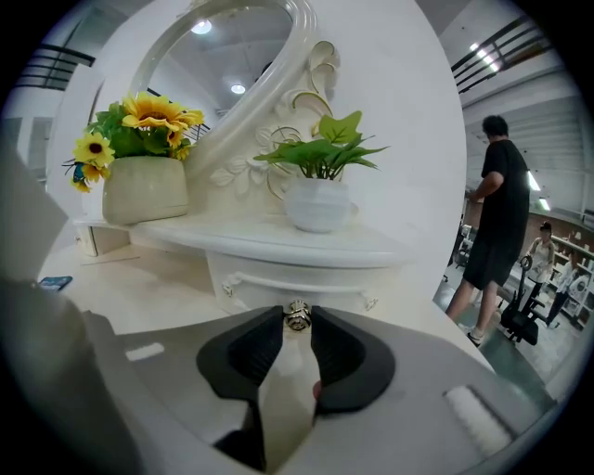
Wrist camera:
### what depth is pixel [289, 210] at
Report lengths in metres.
0.118 m

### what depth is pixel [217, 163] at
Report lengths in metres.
0.189 m

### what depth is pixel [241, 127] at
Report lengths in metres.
0.168 m

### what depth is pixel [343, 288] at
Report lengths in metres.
0.103 m

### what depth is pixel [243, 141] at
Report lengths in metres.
0.179 m

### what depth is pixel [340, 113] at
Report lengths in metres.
0.168 m

